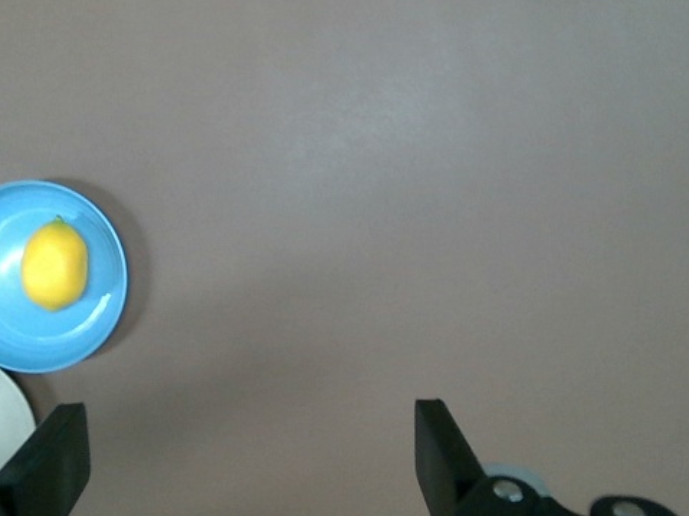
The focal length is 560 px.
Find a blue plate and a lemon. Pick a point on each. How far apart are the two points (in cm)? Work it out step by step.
Blue plate: at (22, 337), depth ≈ 58.4 cm
Lemon: at (53, 262), depth ≈ 53.0 cm
Offset across the image ≈ 10.2 cm
Depth offset = 58.4 − 53.0 = 5.4 cm
Total distance = √(offset across the image² + depth offset²) = √(10.2² + 5.4²) = 11.5 cm
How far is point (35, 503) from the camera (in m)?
0.117
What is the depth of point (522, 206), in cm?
57.4
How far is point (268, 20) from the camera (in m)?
0.580
